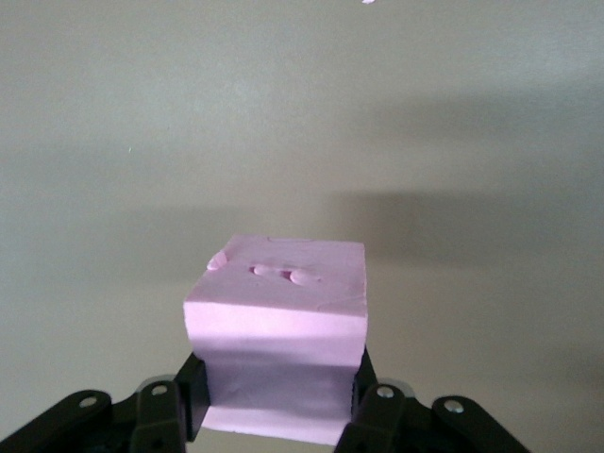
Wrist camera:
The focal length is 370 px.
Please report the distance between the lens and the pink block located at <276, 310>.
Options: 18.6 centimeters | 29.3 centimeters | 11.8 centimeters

11.8 centimeters

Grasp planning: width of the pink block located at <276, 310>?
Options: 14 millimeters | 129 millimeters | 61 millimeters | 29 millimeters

61 millimeters

